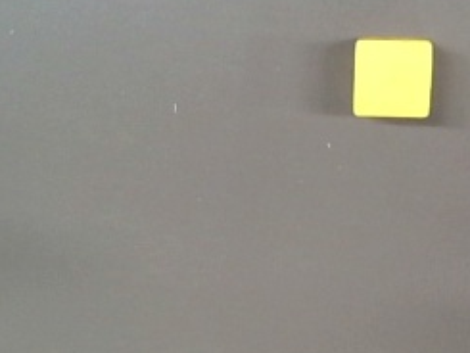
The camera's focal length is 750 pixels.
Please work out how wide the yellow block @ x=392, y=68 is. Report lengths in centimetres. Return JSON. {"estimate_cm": 5}
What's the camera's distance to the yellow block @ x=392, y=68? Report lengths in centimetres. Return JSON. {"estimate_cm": 48}
